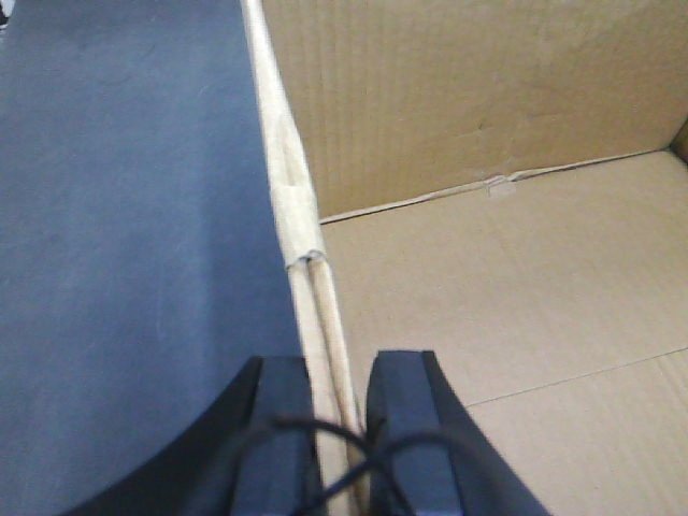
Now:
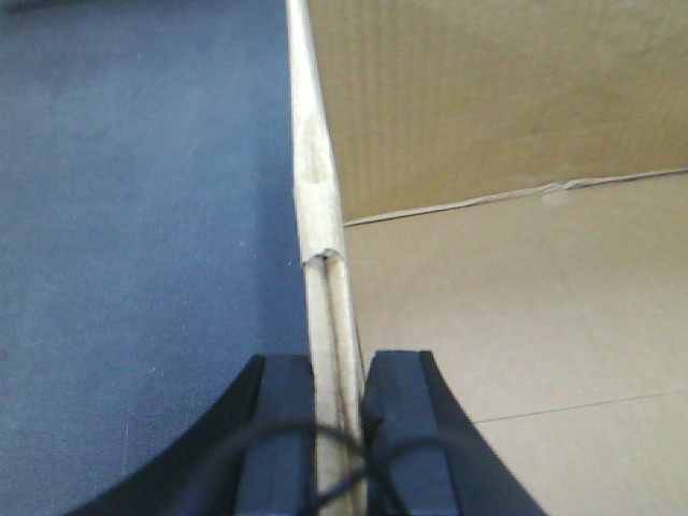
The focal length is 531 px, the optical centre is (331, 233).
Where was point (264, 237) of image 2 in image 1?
[222, 242]
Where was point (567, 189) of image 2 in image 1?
[512, 181]
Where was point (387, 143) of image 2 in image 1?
[345, 144]
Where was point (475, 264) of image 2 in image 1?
[432, 255]
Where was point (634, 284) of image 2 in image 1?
[575, 262]
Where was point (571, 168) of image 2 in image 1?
[512, 159]
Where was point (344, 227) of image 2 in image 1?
hidden
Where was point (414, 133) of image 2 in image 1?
[370, 133]
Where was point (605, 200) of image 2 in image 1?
[544, 188]
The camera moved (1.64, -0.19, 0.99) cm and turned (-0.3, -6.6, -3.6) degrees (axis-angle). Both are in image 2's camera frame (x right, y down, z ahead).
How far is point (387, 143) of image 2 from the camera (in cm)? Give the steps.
In image 1: (345, 144)
Lens distortion: small
Corrected for the turn = (345, 144) rotated by (0.3, 6.6, 3.6) degrees = (412, 143)
Disparity in x = 412 - 387 = 25 px
Pixels from centre = 412 - 331 = 81 px
Depth = (focal length * move right - pixels from centre * move ahead) / disparity = (531 * 1.64 - 81 * 0.99) / 25 = (870.84 - 80.19) / 25 = 790.65 / 25 = 31.6 cm
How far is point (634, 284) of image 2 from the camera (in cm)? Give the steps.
In image 1: (575, 262)
Lens distortion: small
Corrected for the turn = (575, 262) rotated by (0.3, 6.6, 3.6) degrees = (651, 279)
Disparity in x = 651 - 634 = 17 px
Pixels from centre = 651 - 331 = 320 px
Depth = (focal length * move right - pixels from centre * move ahead) / disparity = (531 * 1.64 - 320 * 0.99) / 17 = (870.84 - 316.8) / 17 = 554.04 / 17 = 32.6 cm
